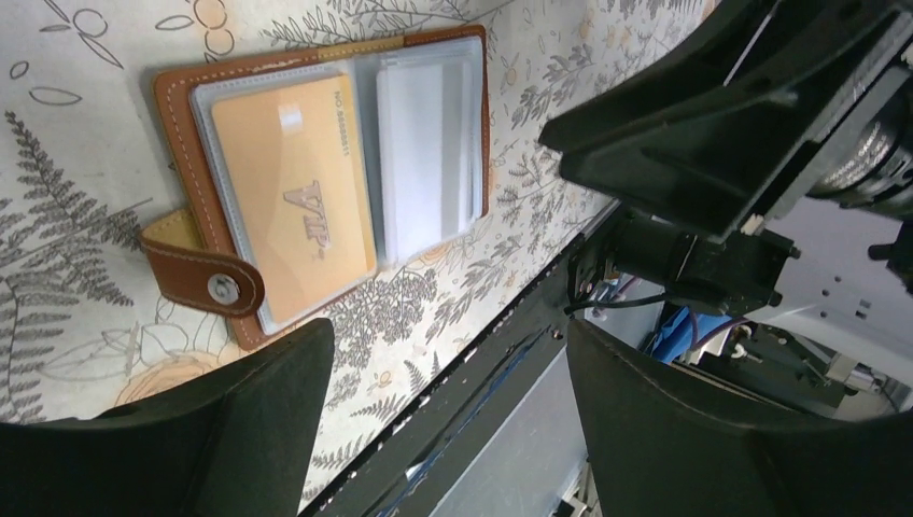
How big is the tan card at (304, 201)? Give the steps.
Actual size ≈ 8.6 cm
Opposite edges: (278, 88), (327, 300)
Apparent size = √((327 - 278)² + (300 - 88)²) = 218 px
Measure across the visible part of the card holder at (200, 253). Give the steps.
Actual size ≈ 9.6 cm
Opposite edges: (300, 51), (334, 295)
Apparent size = √((334 - 300)² + (295 - 51)²) = 246 px
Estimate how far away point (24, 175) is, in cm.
11.7
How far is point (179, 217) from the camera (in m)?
0.148
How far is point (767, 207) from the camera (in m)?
0.200
